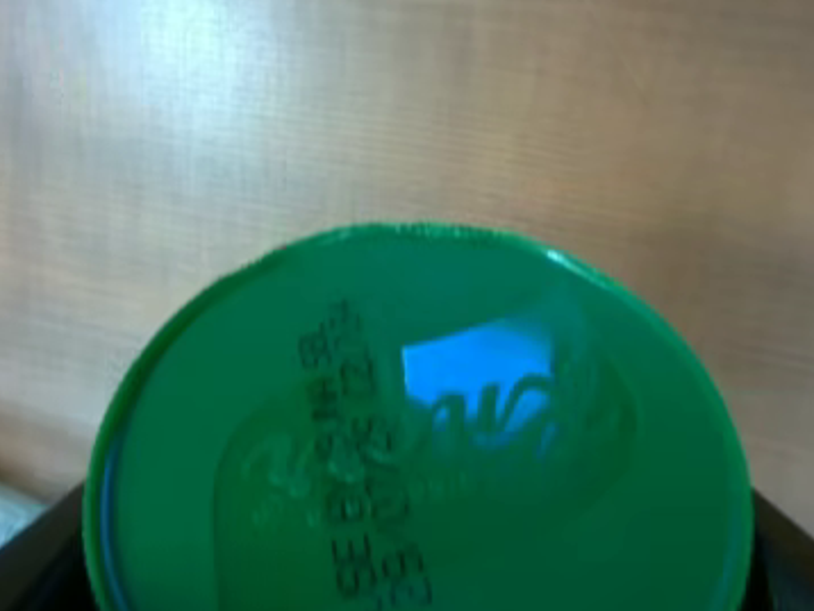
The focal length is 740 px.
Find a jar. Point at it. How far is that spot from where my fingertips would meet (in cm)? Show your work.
Where the fingertips would meet: at (423, 490), depth ≈ 9.5 cm
Jar: at (421, 428), depth ≈ 6.6 cm
Forward = object depth - fingertip depth = 6.6 - 9.5 = -2.9 cm
Right of the fingertips ≈ 0.0 cm
Down from the fingertips ≈ -1.6 cm
Straight-line distance = √(forward² + right² + down²) = √((-2.9)² + 0.0² + (-1.6)²) = 3.3 cm
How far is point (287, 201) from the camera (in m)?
0.205
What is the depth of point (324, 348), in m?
0.069
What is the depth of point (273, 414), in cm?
6.7
